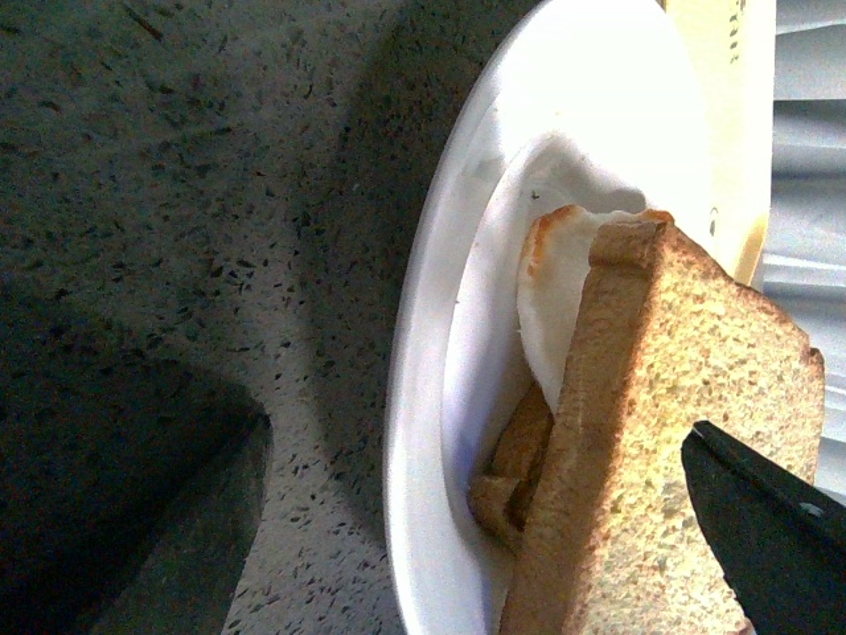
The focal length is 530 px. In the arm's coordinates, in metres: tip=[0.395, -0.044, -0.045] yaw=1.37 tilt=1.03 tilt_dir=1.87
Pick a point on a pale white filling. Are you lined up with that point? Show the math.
Pale white filling: at (555, 293)
Where the gripper would land if lowered vertically: (353, 410)
Offset right in the image ≈ 0.057 m
Offset up in the image ≈ 0.026 m
Image right, in the arm's axes = (cos(yaw), sin(yaw)) = (cos(1.37), sin(1.37)) = (0.199, 0.980)
Image up, in the arm's axes = (-sin(yaw), cos(yaw)) = (-0.980, 0.199)
Move = offset right × image right + offset up × image up = 0.057 × (0.199, 0.980) + 0.026 × (-0.980, 0.199) = (-0.014, 0.061) m
New position = tip + move = (0.395, -0.044) + (-0.014, 0.061) = (0.381, 0.017) m
Distance to move = √((-0.014)² + 0.061²) = 0.063 m
Lined up (within 0.02 m)? 0.063 ≥ 0.02, so no
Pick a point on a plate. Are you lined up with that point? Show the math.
Plate: at (438, 331)
Where the gripper would land if lowered vertically: (353, 410)
Offset right in the image ≈ -0.009 m, after correcting for the viewing angle (in raw pixels, the point is right of the landing spot)
Offset up in the image ≈ 0.021 m
Image right, in the arm's axes = (cos(yaw), sin(yaw)) = (cos(1.37), sin(1.37)) = (0.199, 0.980)
Image up, in the arm's axes = (-sin(yaw), cos(yaw)) = (-0.980, 0.199)
Move = offset right × image right + offset up × image up = -0.009 × (0.199, 0.980) + 0.021 × (-0.980, 0.199) = (-0.022, -0.005) m
New position = tip + move = (0.395, -0.044) + (-0.022, -0.005) = (0.373, -0.049) m
Distance to move = √((-0.022)² + (-0.005)²) = 0.023 m
Lined up (within 0.02 m)? 0.023 ≥ 0.02, so no
